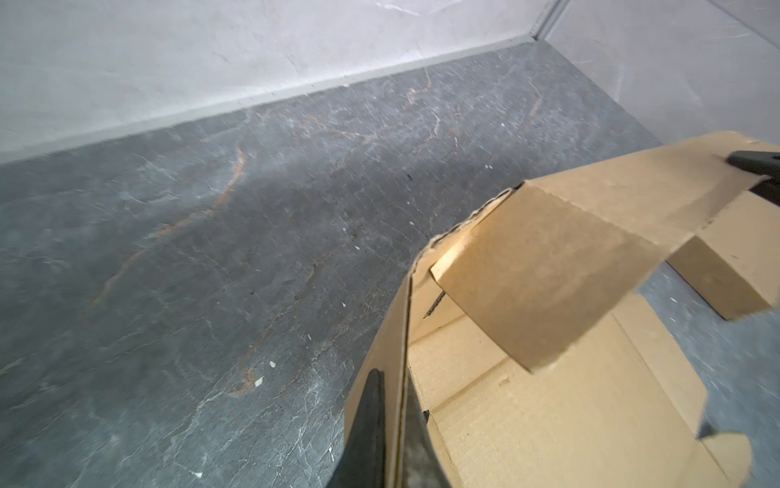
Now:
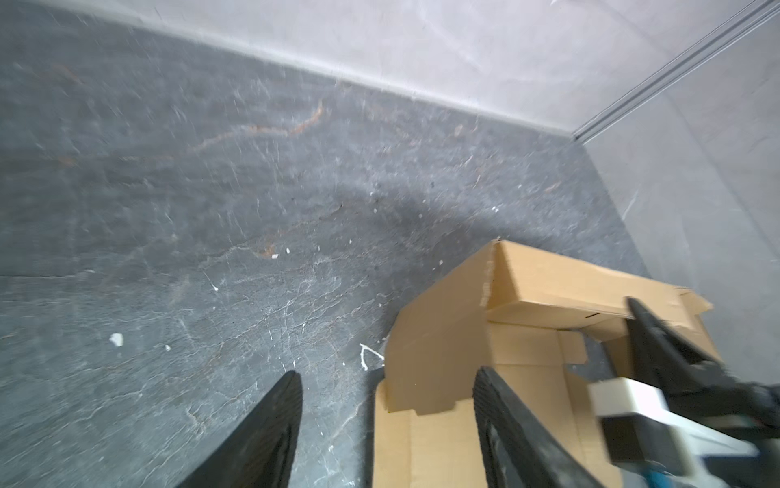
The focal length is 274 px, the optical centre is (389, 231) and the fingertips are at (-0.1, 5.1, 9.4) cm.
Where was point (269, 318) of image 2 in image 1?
[285, 469]
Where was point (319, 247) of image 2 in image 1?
[309, 335]
